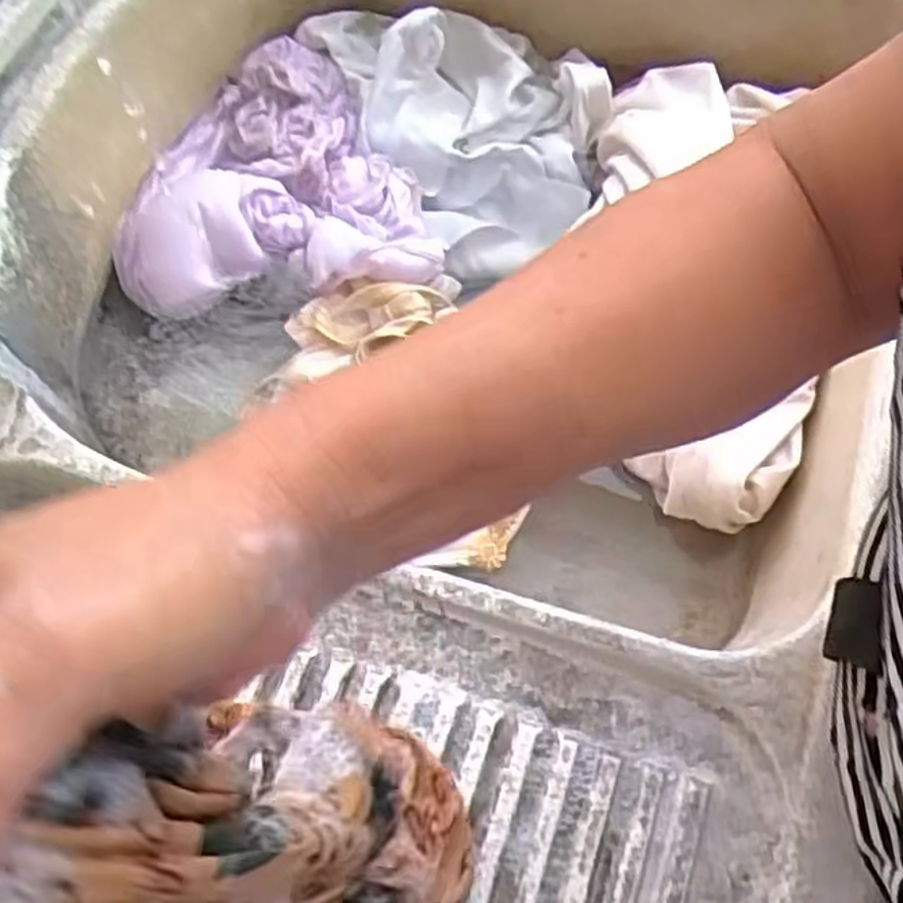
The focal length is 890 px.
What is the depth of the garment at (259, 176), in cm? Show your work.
Opposite edges: (115, 243), (443, 245)
Real span: about 23.2 cm
Apparent span = sqrt((443 - 115)^2 + (245 - 243)^2) = 328 px
Depth = focal length * real span / apparent span = 890 * 23.2 / 328 = 63.0 cm
